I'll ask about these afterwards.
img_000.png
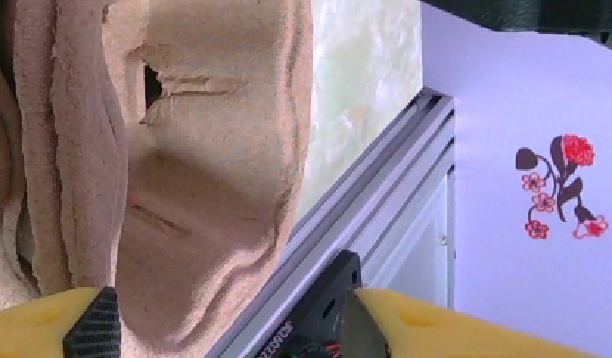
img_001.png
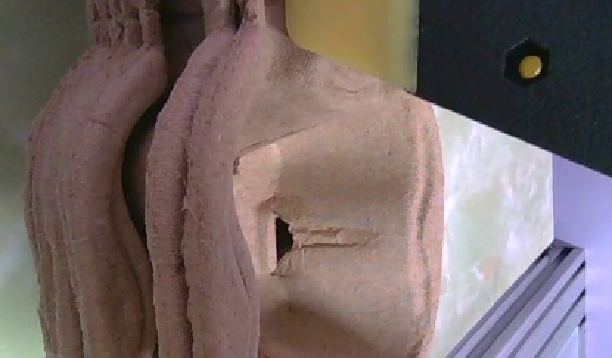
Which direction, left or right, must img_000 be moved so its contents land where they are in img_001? right
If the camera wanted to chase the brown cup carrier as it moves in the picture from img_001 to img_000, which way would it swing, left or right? left
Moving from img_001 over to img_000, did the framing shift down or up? down
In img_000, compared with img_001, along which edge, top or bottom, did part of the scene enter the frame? bottom
